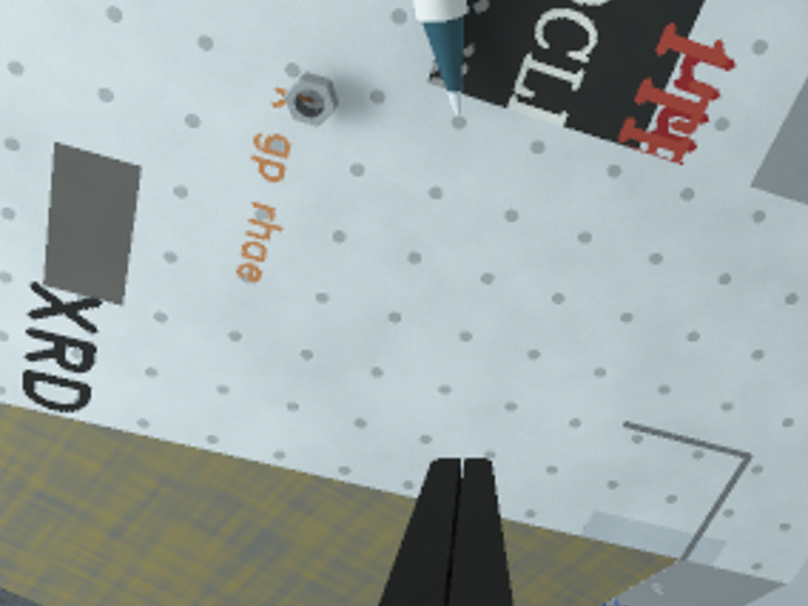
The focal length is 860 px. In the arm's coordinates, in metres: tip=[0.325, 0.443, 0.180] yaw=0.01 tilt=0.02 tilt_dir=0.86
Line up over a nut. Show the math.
Nut: at (303, 109)
Spot straight below the gripper: (487, 120)
Offset right in the picture: about -0.054 m
Offset up in the picture: about 0.006 m
Picture right, in the arm's axes = (cos(yaw), sin(yaw)) = (cos(0.01), sin(0.01)) = (1.000, 0.010)
Picture up, in the arm's axes = (-sin(yaw), cos(yaw)) = (-0.010, 1.000)
Move = offset right * picture right + offset up * picture up = -0.054 * (1.000, 0.010) + 0.006 * (-0.010, 1.000) = (-0.054, 0.005) m
Goal = tip + move = (0.325, 0.443) + (-0.054, 0.005) = (0.271, 0.448) m
Length of the move = sqrt((-0.054)^2 + 0.005^2) = 0.054 m
Lined up to begin with (within 0.02 m)? 0.054 >= 0.02, so no
